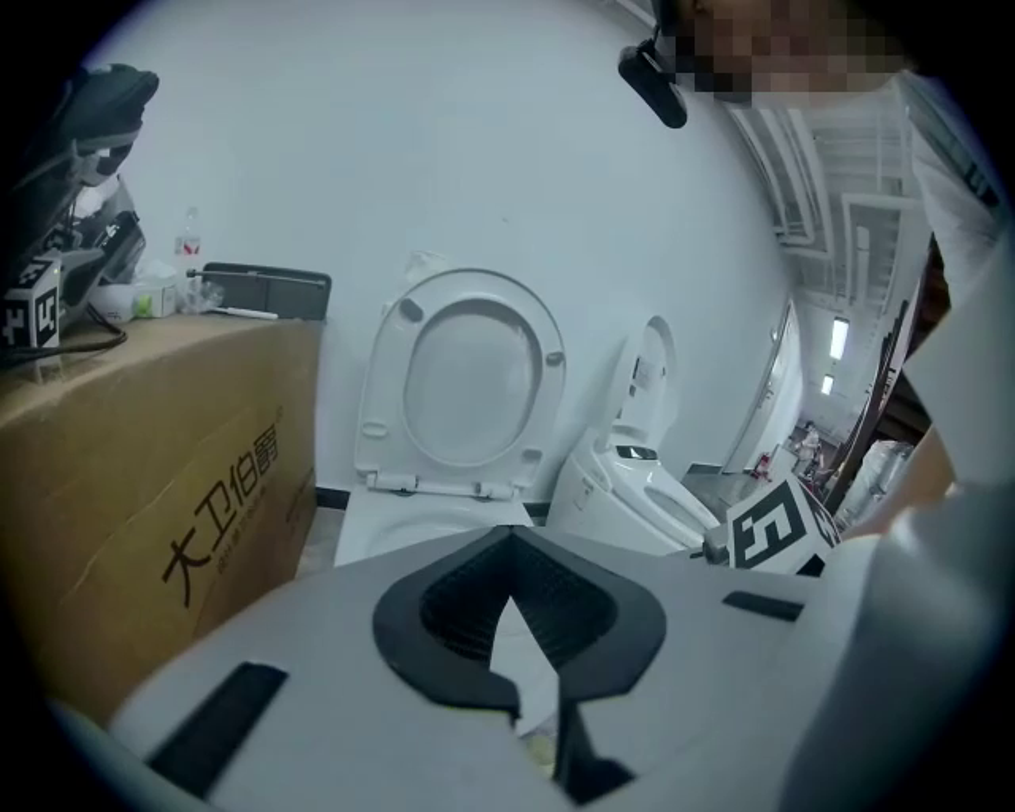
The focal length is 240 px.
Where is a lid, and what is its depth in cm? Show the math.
Position in the image: (463, 387)
Edges: (369, 372), (560, 394)
Size in pixels = √((560 − 369)² + (394 − 372)²) = 192 px
Physical size ≈ 34.4 cm
Depth = focal length × physical size ÷ size in pixels = 240 × 34.4 ÷ 192 = 43.0 cm
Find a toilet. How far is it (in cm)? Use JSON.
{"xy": [614, 495], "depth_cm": 67.8}
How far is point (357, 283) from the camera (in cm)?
52.0
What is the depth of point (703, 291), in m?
0.950
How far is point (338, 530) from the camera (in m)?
0.655
